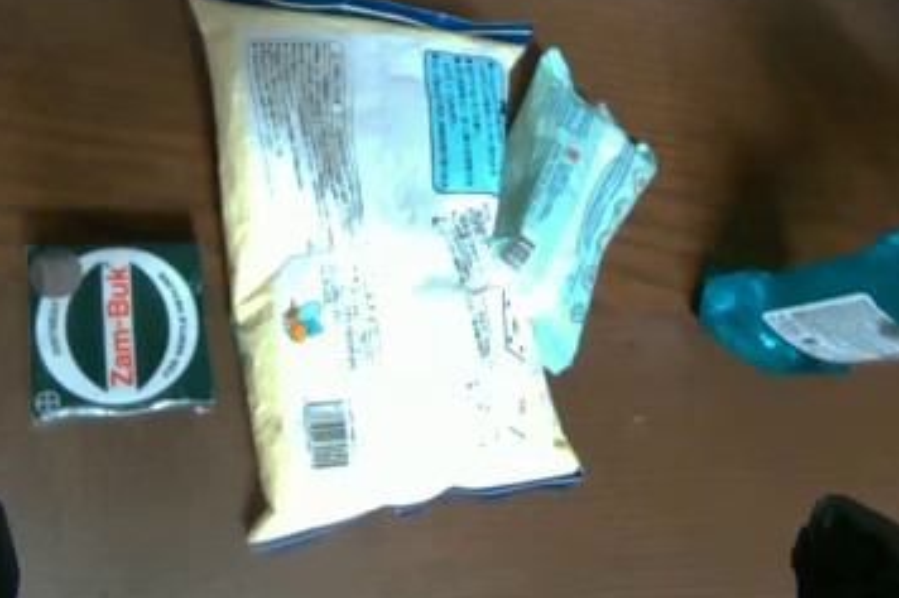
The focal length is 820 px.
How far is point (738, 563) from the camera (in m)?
0.397
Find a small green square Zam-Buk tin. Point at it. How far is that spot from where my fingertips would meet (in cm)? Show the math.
Where the fingertips would meet: pixel (390, 546), depth ≈ 9.5 cm
Small green square Zam-Buk tin: pixel (119, 293), depth ≈ 29.4 cm
Ahead = object depth - fingertip depth = 29.4 - 9.5 = 19.9 cm
Right of the fingertips ≈ -9.9 cm
Down from the fingertips ≈ -2.0 cm
Distance = √(ahead² + right² + down²) = √(19.9² + (-9.9)² + (-2.0)²) = 22.3 cm
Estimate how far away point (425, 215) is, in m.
0.298
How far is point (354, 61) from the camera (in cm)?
29.8
